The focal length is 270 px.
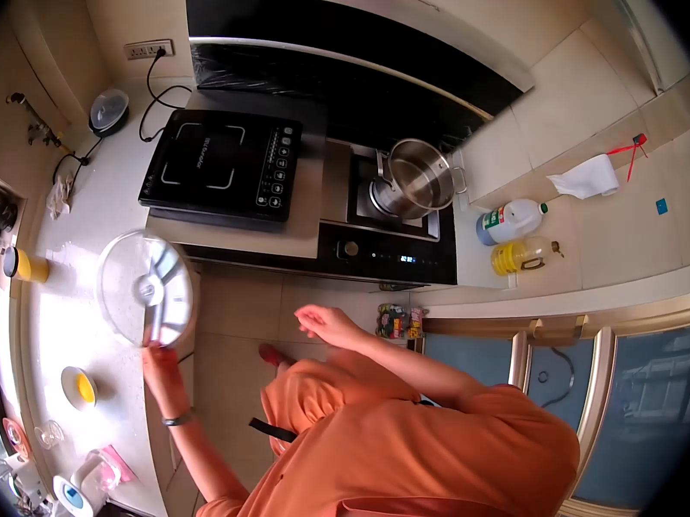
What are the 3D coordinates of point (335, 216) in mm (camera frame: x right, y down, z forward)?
(-27, -115, 720)

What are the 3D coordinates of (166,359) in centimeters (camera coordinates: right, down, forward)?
(-29.9, 17.7, 35.2)

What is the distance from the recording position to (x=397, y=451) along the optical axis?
211mm

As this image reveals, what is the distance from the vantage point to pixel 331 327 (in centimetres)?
46.1

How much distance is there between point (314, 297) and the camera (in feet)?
4.892

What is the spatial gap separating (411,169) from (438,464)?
712 mm

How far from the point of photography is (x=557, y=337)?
0.715 metres

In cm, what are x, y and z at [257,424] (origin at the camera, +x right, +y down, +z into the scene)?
(-17.7, 34.9, 45.2)

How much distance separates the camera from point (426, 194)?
0.762 m

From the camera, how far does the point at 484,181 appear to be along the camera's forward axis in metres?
0.776

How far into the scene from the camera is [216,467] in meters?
0.312

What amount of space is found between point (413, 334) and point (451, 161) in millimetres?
864

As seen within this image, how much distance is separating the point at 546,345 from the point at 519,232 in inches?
17.37

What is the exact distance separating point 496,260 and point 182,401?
3.254ft

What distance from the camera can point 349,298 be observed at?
1.512 meters

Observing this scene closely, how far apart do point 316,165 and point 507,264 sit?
0.704m

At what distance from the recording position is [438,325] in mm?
1473
